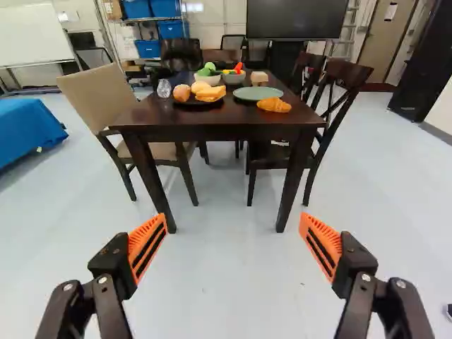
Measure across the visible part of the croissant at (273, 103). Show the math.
True size ≈ 13.1 cm
Endpoints: (259, 101), (291, 107)
Apparent size = √((291 - 259)² + (107 - 101)²) = 33 px
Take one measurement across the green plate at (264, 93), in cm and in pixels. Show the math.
True size ≈ 25.4 cm
Endpoints: (233, 93), (283, 93)
Apparent size = 283 - 233 = 50 px
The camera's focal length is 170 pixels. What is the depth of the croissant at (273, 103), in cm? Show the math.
Distance = focal length · true size / apparent size = 170 · 13.1 / 33 = 67.5 cm
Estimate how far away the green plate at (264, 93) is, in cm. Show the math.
Distance = focal length · true size / apparent size = 170 · 25.4 / 50 = 86.4 cm
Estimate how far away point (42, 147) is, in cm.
177.8
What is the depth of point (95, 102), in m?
0.872
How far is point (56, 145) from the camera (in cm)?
193.9
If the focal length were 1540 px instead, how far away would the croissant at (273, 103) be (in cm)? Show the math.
Distance = focal length · true size / apparent size = 1540 · 13.1 / 33 = 611.3 cm
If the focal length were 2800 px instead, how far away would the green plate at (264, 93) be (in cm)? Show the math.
Distance = focal length · true size / apparent size = 2800 · 25.4 / 50 = 1422.4 cm
